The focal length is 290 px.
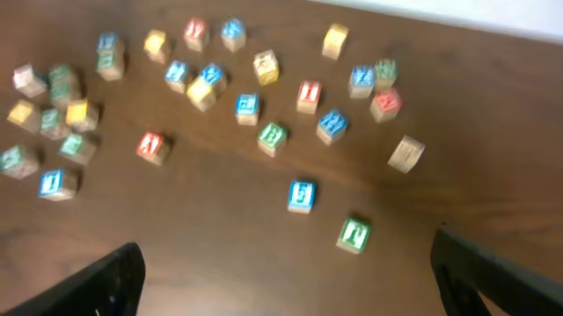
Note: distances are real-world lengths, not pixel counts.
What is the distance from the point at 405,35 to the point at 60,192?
595 mm

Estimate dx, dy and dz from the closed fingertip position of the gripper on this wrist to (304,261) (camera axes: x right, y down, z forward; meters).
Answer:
(0.034, 0.099, 0.271)

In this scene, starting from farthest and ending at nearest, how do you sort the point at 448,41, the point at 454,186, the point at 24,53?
1. the point at 24,53
2. the point at 448,41
3. the point at 454,186

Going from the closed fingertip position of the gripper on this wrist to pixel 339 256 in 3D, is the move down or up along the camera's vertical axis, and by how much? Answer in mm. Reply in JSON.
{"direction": "down", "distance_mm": 94}

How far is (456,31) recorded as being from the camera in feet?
1.606

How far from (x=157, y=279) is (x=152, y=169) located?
0.156 m

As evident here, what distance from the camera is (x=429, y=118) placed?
0.431 meters

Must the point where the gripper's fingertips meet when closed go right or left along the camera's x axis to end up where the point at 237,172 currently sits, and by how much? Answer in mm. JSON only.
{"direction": "left", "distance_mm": 59}

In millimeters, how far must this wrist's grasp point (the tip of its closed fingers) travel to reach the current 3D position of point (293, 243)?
291

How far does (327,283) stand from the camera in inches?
13.92

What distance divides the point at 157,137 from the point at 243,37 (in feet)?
0.743

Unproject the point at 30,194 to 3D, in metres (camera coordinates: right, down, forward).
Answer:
(-0.373, 0.057, 0.425)

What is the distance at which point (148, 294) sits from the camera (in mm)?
362

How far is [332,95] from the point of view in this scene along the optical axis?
45.6cm

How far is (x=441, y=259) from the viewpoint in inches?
3.46

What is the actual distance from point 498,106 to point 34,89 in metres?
0.755

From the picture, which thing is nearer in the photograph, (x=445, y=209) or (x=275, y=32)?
(x=445, y=209)

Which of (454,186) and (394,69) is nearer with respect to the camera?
(454,186)

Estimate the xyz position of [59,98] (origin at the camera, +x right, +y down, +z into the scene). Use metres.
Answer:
(-0.351, -0.093, 0.453)

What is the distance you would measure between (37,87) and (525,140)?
779 millimetres

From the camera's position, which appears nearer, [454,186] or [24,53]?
[454,186]

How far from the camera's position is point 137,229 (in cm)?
39.5

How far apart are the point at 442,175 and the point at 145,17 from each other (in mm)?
589

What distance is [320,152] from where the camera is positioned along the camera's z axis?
0.421 meters

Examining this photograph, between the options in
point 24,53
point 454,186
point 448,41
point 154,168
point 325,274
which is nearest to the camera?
point 325,274

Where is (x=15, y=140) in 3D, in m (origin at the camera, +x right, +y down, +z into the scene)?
(-0.430, -0.027, 0.463)

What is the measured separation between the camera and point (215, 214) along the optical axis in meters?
0.396
